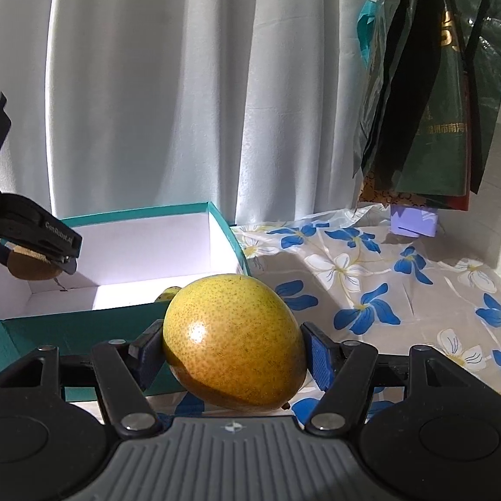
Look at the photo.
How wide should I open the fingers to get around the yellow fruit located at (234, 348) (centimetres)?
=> 5.1 centimetres
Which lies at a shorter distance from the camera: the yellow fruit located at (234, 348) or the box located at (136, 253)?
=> the yellow fruit
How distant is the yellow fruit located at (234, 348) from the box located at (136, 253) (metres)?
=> 0.349 metres
